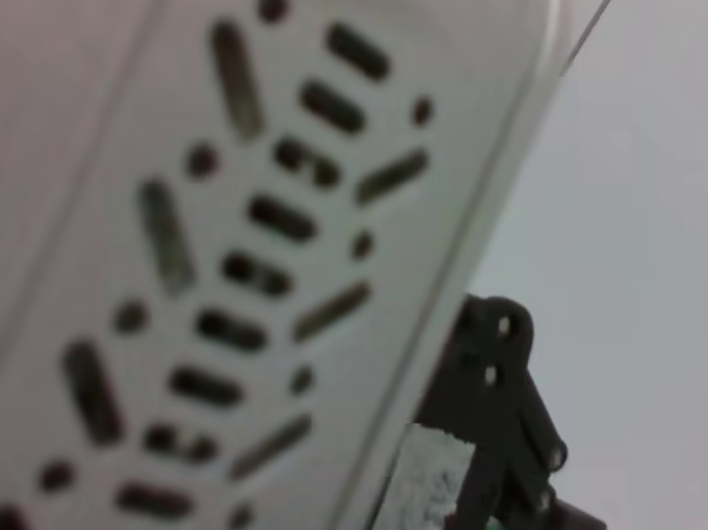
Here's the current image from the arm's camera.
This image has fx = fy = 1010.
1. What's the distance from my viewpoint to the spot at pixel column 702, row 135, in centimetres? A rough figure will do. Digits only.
46
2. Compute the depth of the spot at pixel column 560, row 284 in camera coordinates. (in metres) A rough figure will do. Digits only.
0.50
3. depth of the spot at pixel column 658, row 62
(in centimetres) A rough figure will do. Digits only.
48
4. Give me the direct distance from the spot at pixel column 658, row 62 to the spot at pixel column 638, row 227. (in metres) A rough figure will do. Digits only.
0.08
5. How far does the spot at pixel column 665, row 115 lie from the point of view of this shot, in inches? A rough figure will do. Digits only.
19
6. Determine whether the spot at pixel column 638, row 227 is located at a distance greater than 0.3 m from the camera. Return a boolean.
true
